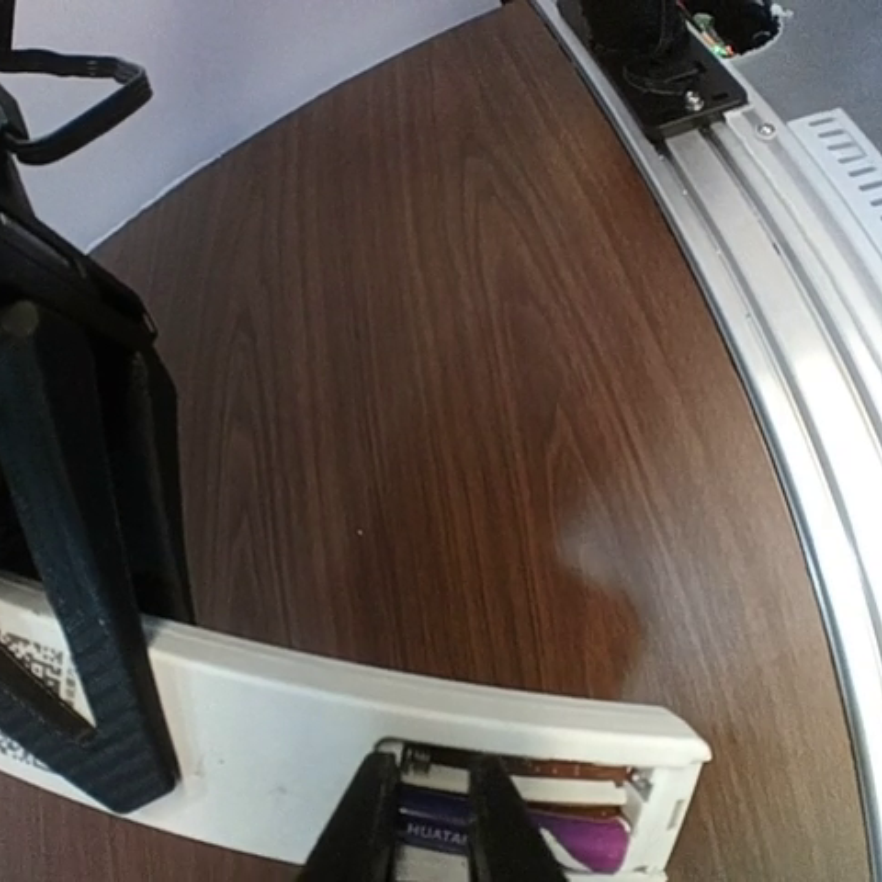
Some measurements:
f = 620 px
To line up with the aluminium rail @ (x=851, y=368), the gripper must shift right.
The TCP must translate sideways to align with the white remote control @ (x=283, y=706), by 24 mm left.
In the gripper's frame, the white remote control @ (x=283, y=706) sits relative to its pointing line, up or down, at 13 mm up.
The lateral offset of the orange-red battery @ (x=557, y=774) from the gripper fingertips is 22 mm right.
